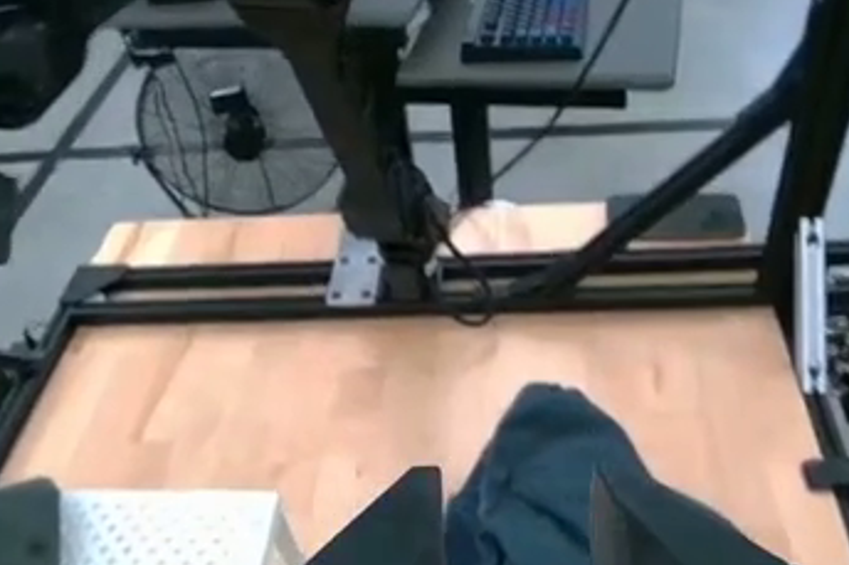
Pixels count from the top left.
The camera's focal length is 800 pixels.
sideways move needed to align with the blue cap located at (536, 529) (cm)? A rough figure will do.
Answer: Close to 5 cm to the right.
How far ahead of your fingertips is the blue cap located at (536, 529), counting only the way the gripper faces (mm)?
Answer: About 334 mm, forward only.
